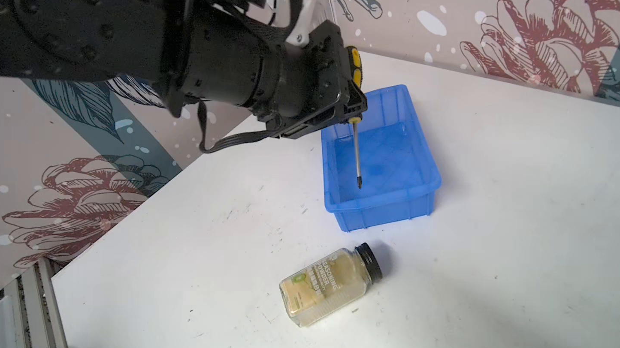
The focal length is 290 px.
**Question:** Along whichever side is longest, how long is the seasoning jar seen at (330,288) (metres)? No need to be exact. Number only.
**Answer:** 0.10

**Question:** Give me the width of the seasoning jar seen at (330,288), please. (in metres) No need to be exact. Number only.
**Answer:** 0.05

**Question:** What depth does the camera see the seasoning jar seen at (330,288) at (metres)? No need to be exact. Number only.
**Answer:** 0.30

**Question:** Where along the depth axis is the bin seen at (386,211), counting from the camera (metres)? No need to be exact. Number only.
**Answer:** 0.35

